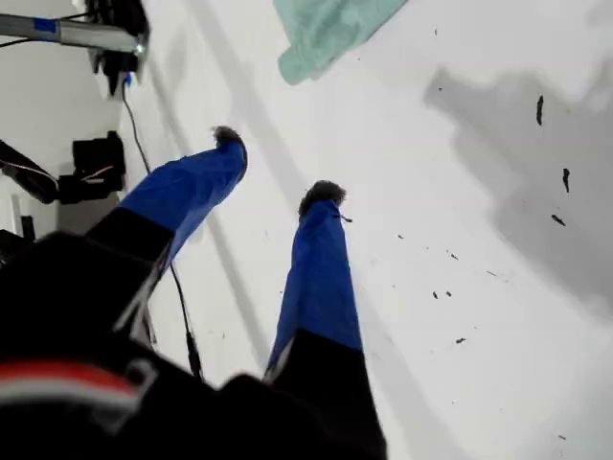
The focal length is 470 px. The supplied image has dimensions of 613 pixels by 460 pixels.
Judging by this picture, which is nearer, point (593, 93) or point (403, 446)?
point (593, 93)

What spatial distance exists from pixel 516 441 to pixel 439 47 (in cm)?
17.5

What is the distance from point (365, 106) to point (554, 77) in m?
0.104

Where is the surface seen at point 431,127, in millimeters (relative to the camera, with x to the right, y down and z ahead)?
(58, -47, 216)

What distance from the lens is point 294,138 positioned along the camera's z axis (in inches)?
12.71

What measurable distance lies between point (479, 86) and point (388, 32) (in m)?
0.060

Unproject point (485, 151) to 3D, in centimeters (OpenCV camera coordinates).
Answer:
(7.4, -3.2, 19.4)

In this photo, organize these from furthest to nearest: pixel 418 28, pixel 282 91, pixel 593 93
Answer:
1. pixel 282 91
2. pixel 418 28
3. pixel 593 93

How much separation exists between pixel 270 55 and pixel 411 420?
25.4 cm

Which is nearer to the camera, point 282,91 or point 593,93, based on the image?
point 593,93

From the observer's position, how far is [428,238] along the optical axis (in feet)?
0.749

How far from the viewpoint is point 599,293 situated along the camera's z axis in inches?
6.50

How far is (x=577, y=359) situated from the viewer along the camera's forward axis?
0.581 ft

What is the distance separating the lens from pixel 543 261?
181 millimetres

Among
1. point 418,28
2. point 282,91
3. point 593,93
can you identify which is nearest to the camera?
point 593,93

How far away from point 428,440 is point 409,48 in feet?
0.664

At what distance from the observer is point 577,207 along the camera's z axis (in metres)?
0.165

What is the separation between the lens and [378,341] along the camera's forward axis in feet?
0.904

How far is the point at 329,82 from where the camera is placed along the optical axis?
10.87 inches

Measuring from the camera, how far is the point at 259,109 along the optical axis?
14.18 inches

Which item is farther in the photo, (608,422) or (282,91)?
(282,91)

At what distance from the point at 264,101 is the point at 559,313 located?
0.813 feet

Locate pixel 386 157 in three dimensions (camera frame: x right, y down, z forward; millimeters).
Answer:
(43, -38, 245)
